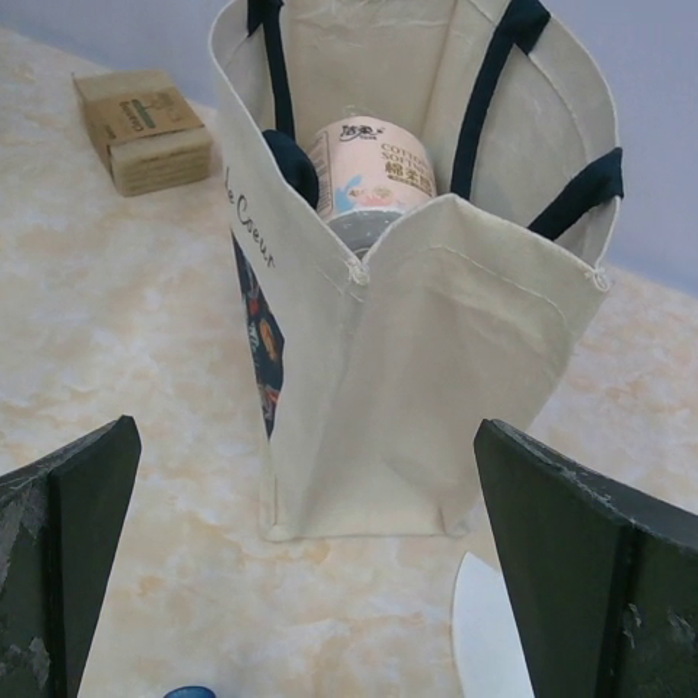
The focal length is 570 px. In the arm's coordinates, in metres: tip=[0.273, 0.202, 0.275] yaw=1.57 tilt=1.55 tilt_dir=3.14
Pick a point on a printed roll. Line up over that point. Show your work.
Printed roll: at (374, 170)
Going straight down, the gripper lands at: (256, 649)
Gap right in the picture ≈ 0.056 m
Gap up in the picture ≈ 0.274 m
Picture right, in the arm's axes = (cos(yaw), sin(yaw)) = (cos(1.57), sin(1.57)) = (0.001, 1.000)
Picture up, in the arm's axes = (-sin(yaw), cos(yaw)) = (-1.000, 0.001)
Move = gap right × picture right + gap up × picture up = 0.056 × (0.001, 1.000) + 0.274 × (-1.000, 0.001) = (-0.274, 0.056) m
Goal = tip + move = (0.273, 0.202) + (-0.274, 0.056) = (-0.001, 0.258) m
Length of the move = √((-0.274)² + 0.056²) = 0.280 m
Lined up already (within 0.02 m)? 0.280 ≥ 0.02, so no
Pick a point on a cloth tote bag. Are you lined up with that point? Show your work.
Cloth tote bag: at (438, 335)
Going straight down, the gripper lands at: (256, 649)
Gap right in the picture ≈ 0.075 m
Gap up in the picture ≈ 0.109 m
Picture right, in the arm's axes = (cos(yaw), sin(yaw)) = (cos(1.57), sin(1.57)) = (0.001, 1.000)
Picture up, in the arm's axes = (-sin(yaw), cos(yaw)) = (-1.000, 0.001)
Move = gap right × picture right + gap up × picture up = 0.075 × (0.001, 1.000) + 0.109 × (-1.000, 0.001) = (-0.109, 0.075) m
Goal = tip + move = (0.273, 0.202) + (-0.109, 0.075) = (0.164, 0.277) m
Length of the move = √((-0.109)² + 0.075²) = 0.132 m
Lined up (within 0.02 m)? 0.132 ≥ 0.02, so no
